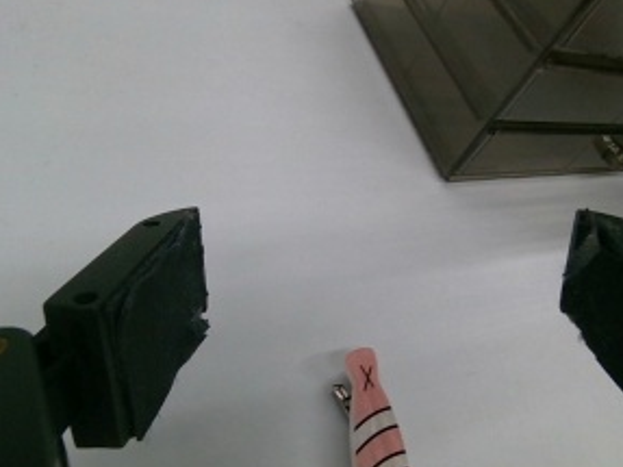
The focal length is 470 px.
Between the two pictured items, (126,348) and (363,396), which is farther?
(363,396)

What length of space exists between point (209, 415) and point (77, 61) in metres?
0.143

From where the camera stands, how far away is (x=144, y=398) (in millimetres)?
77

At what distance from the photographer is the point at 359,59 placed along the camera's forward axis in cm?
24.6

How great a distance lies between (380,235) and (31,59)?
145 mm

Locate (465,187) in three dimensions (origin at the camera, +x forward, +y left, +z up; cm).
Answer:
(21.5, -7.2, 2.1)

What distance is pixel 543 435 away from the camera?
157mm

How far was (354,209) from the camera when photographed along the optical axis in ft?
0.618

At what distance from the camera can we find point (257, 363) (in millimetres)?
143

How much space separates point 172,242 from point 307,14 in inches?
8.10

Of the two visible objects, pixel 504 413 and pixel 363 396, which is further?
pixel 504 413

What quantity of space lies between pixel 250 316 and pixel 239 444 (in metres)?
0.038

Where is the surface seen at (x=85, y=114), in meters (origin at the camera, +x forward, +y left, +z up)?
(0.176, 0.080, 0.043)

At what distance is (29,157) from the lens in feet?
0.524

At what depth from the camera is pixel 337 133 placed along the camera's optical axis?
21.0 centimetres

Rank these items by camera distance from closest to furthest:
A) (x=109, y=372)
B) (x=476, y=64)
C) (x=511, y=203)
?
1. (x=109, y=372)
2. (x=476, y=64)
3. (x=511, y=203)

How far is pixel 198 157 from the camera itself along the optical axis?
0.590 ft

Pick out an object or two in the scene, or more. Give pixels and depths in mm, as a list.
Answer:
- pink hair clip (376, 422): 133 mm
